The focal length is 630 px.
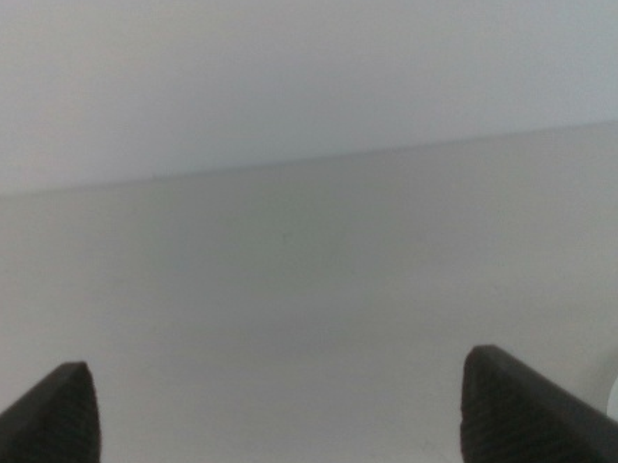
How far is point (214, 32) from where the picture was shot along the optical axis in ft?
1.86

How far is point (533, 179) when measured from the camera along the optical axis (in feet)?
2.08

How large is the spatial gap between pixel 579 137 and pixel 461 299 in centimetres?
30.1

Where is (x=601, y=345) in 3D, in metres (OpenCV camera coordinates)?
(0.205, 0.080, 0.461)

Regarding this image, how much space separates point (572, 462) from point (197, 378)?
378 millimetres

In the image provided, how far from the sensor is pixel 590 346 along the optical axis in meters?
0.46

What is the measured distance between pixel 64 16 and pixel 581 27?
1.553ft

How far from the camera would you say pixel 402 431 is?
1.319 ft

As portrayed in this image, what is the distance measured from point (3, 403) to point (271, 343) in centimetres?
19.0

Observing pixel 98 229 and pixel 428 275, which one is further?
pixel 98 229

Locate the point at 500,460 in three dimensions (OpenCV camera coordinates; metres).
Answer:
(0.031, 0.037, 0.105)

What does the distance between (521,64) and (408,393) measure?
36.8 centimetres

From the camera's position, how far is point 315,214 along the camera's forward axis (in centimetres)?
59.2

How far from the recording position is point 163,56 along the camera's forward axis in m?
0.57

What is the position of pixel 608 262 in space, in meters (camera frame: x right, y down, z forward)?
(0.241, 0.026, 0.533)

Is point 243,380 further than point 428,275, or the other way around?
point 428,275

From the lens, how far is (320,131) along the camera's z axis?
641mm

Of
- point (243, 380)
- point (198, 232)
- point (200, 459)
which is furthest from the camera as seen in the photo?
point (198, 232)

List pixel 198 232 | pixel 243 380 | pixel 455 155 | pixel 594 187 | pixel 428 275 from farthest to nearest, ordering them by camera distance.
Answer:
pixel 455 155
pixel 594 187
pixel 198 232
pixel 428 275
pixel 243 380

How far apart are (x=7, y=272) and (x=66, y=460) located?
487 millimetres

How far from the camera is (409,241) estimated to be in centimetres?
55.4

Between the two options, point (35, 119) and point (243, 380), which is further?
point (35, 119)

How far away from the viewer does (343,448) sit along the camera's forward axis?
0.39m
